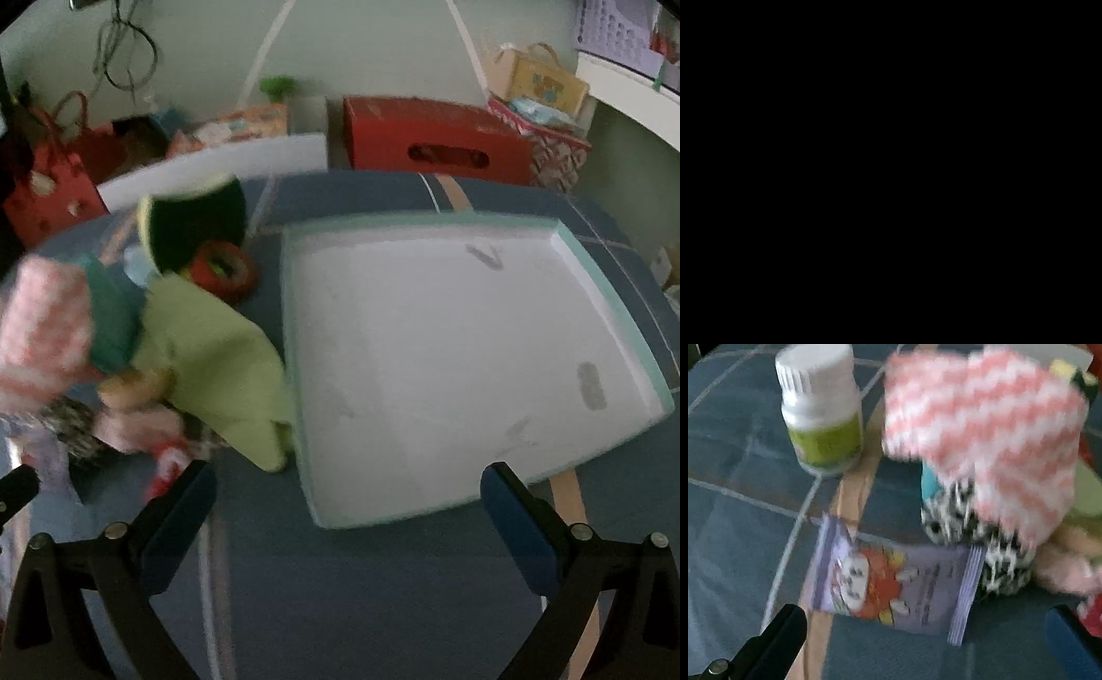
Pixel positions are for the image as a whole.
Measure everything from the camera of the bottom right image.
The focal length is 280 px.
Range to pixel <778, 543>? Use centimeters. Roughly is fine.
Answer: Pixel <778, 543> has a depth from the camera of 19 cm.
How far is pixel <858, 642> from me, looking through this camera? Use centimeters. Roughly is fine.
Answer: Looking through the camera, pixel <858, 642> is about 16 cm away.
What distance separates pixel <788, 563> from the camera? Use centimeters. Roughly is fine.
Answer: From the viewpoint of this photo, pixel <788, 563> is 19 cm away.
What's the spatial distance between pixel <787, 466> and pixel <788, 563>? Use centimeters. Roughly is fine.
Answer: The 3D distance between pixel <787, 466> and pixel <788, 563> comes to 9 cm.
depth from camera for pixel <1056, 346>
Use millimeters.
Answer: The camera is separated from pixel <1056, 346> by 401 mm.
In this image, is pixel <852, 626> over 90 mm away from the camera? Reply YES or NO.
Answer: YES
